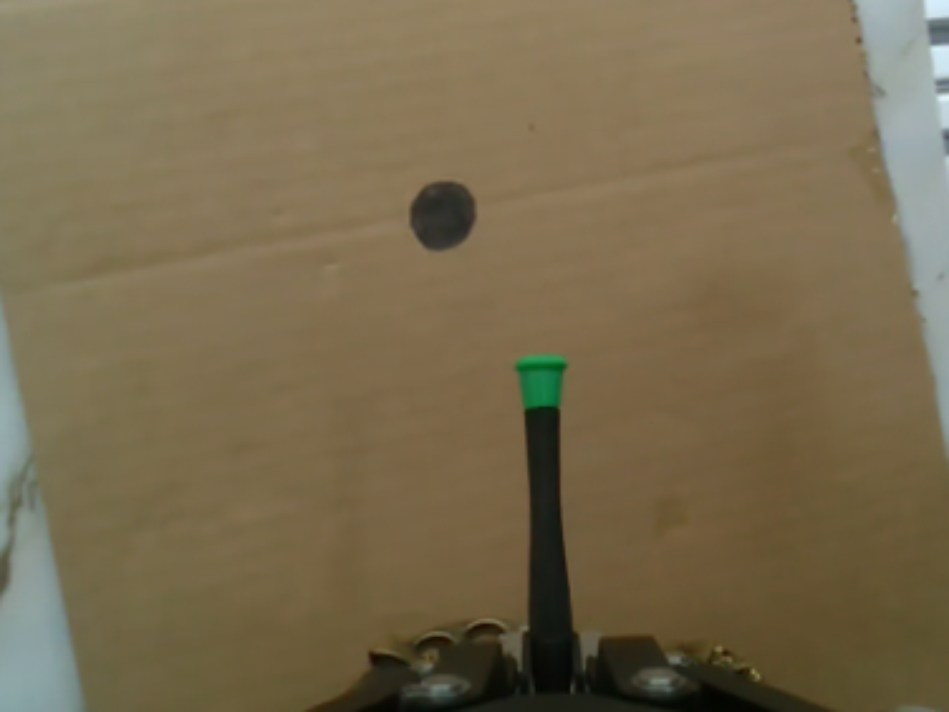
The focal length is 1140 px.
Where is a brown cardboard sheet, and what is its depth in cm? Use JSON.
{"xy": [246, 61], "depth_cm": 35.6}
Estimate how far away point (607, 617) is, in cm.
37.1
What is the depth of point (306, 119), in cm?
35.9
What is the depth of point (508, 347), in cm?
36.9
